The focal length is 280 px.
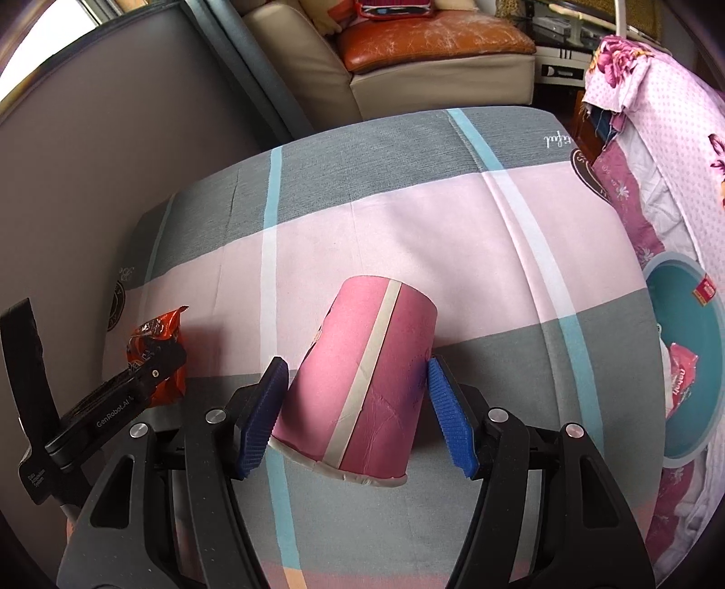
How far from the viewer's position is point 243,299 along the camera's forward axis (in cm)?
22.5

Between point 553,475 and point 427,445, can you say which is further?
point 427,445

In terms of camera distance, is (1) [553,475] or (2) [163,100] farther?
(2) [163,100]

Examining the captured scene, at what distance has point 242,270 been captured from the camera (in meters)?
0.238

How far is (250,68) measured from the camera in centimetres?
54.6

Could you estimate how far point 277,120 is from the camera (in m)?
0.727

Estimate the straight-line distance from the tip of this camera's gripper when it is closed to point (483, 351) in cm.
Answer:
7.8

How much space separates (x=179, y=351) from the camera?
18.0 centimetres

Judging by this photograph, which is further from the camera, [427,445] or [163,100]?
[163,100]

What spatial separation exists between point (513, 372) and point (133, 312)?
1.355 ft

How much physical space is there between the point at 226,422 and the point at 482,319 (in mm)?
150

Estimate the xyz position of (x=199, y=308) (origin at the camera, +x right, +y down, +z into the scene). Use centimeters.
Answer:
(-15.3, 1.6, 23.8)

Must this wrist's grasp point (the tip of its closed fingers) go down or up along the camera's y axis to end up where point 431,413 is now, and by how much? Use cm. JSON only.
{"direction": "down", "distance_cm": 3.5}

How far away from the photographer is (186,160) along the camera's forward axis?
0.535m

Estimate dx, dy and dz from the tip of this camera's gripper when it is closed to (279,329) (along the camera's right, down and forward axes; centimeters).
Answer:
(-6.0, -0.9, 7.3)

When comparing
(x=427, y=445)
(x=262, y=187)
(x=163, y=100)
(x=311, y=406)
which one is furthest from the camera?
(x=163, y=100)

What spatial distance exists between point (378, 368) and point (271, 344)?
0.399ft

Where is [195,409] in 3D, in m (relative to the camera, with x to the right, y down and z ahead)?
(-0.142, 0.102, 0.197)

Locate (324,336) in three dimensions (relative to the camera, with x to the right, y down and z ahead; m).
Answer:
(-0.014, 0.019, 0.116)

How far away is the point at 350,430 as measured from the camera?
0.292 ft

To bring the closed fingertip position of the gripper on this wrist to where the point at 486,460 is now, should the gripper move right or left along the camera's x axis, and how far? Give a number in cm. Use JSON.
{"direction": "right", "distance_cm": 3.4}

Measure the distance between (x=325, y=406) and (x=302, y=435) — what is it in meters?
0.014

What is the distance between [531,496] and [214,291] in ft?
0.986

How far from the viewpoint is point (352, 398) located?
0.095 m

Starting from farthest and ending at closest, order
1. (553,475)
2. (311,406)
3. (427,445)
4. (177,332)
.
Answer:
(177,332)
(427,445)
(311,406)
(553,475)

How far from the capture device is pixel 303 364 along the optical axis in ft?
0.370

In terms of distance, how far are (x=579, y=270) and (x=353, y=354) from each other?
6.56 inches
